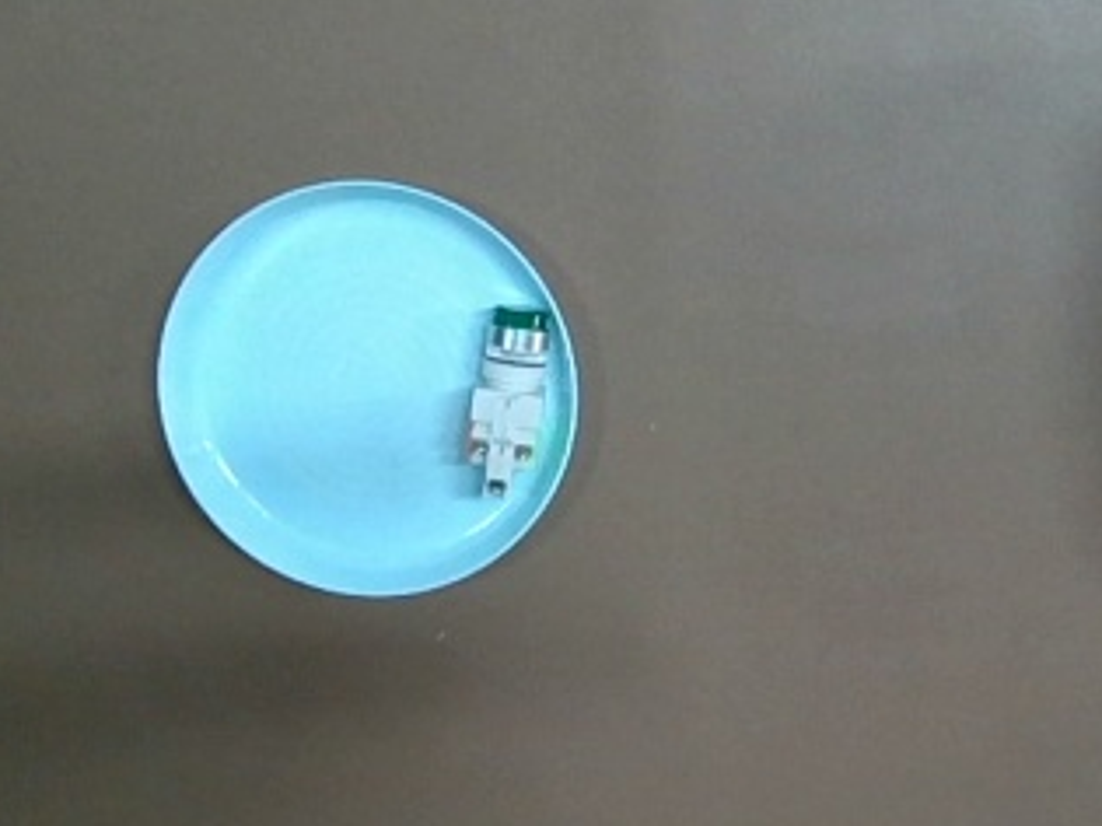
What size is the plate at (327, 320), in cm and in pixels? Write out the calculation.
True size ≈ 18.5 cm
Opposite edges: (159, 390), (575, 390)
Size in pixels = 575 - 159 = 416 px
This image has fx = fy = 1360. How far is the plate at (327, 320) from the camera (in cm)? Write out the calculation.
Depth = focal length · true size / size in pixels = 1360 · 18.5 / 416 = 60.5 cm
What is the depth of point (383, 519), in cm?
62.0
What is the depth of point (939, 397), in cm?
60.6
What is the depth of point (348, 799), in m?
0.655
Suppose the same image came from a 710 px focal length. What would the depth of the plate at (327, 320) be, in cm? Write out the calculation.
Depth = focal length · true size / size in pixels = 710 · 18.5 / 416 = 31.6 cm
